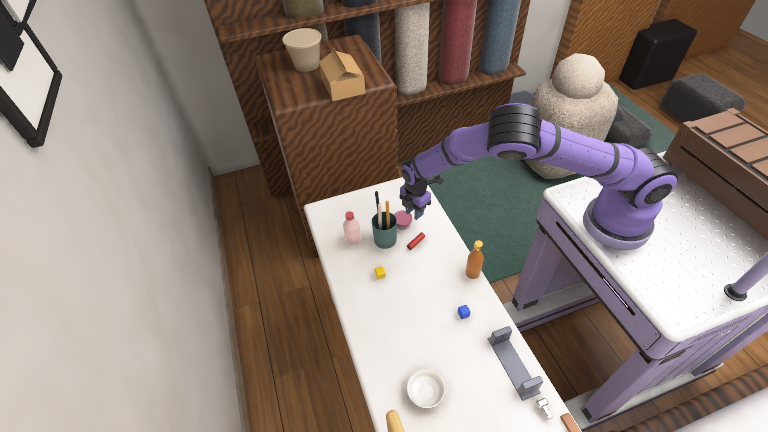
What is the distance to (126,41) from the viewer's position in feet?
5.88

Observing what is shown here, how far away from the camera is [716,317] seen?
1.09 m

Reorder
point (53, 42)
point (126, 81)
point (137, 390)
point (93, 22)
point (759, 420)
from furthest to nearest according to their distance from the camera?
1. point (126, 81)
2. point (93, 22)
3. point (759, 420)
4. point (53, 42)
5. point (137, 390)

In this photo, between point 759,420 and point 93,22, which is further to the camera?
point 93,22

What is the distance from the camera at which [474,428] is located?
1152 mm

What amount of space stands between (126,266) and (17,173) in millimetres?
406

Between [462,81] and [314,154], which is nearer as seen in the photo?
[314,154]

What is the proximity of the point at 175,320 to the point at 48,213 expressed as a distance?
63.2cm

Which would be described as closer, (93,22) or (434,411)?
(434,411)

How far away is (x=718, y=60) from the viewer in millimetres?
3626

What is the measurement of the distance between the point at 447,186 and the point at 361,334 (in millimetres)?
1593

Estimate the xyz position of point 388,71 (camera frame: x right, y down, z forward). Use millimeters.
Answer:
(25, -813, 2395)

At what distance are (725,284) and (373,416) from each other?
1.02m

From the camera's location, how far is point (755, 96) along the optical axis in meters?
3.27

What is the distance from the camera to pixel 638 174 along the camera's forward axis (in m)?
1.05

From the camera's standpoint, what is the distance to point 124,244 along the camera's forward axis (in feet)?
3.81

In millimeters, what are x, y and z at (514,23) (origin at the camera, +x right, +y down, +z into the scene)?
(722, -1066, 2357)

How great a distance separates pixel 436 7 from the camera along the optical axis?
2.22 m

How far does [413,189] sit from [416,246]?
0.31m

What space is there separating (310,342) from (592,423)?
1264 mm

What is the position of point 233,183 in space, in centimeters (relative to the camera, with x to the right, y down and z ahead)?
(-101.6, -21.9, 287.6)

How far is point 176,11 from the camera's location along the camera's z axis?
2.15m

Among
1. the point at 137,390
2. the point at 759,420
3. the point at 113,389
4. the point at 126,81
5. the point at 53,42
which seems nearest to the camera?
the point at 113,389
